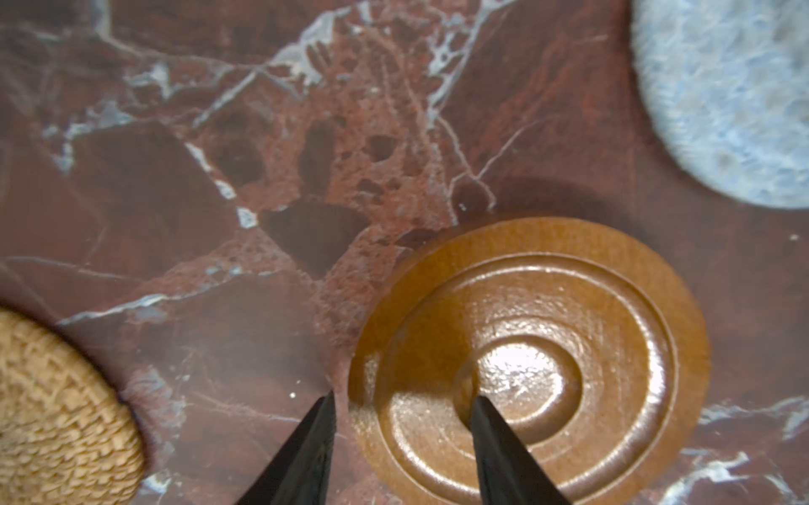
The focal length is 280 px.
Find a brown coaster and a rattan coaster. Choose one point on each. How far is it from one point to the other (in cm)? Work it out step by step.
Brown coaster: pixel (537, 312), depth ≈ 8.4 cm
Rattan coaster: pixel (71, 455), depth ≈ 10.9 cm
Difference across the image ≈ 17.7 cm
Depth difference = 10.9 − 8.4 = 2.5 cm
Total distance = √(difference across the image² + depth difference²) = √(17.7² + 2.5²) = 17.9 cm
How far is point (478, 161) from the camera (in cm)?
8.0
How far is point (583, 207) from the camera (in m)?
0.082
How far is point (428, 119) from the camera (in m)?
0.078
